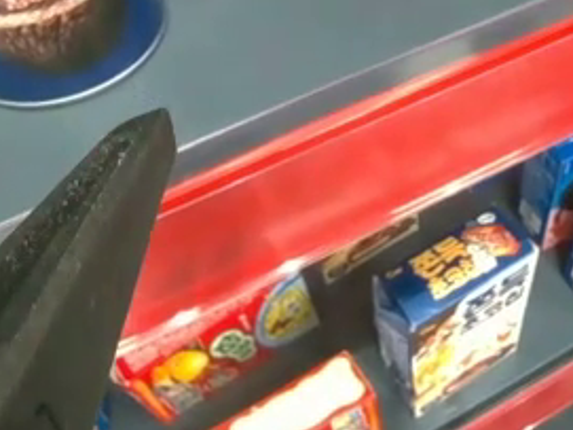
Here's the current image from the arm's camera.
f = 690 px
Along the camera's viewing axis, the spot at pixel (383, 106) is 21.1 cm out.
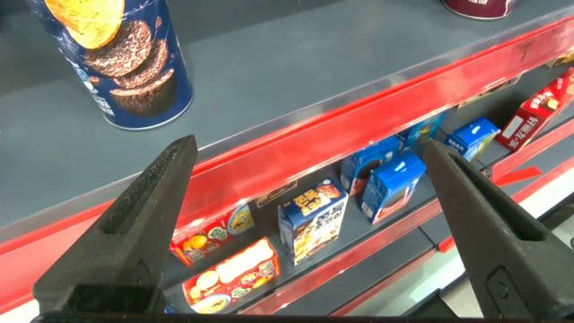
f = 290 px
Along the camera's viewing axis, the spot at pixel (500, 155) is 74.6 cm out.
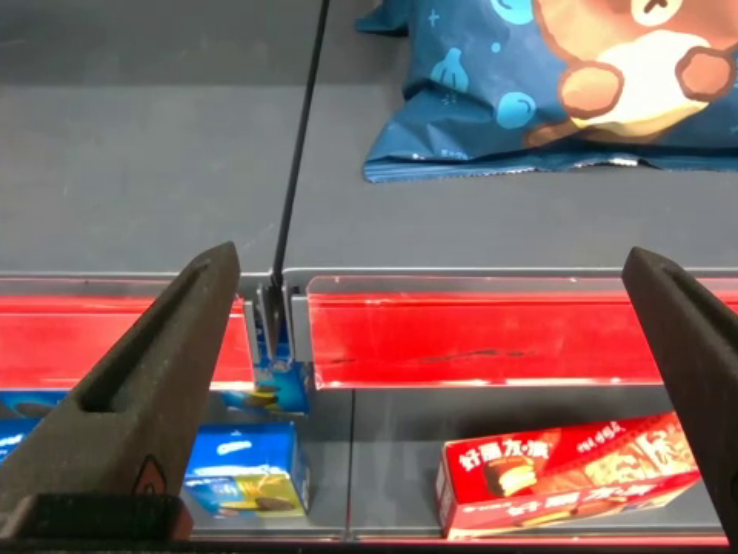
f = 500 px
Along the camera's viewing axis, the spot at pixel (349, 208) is 21.4 cm out.
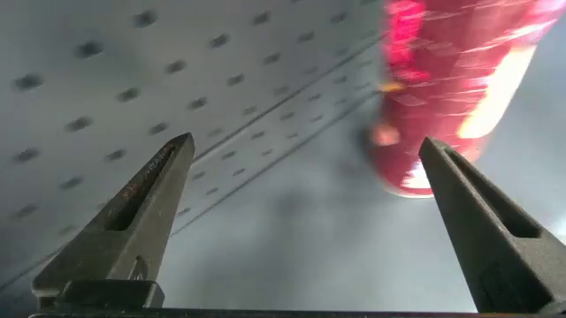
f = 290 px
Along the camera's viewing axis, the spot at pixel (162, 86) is 13.4 cm out.
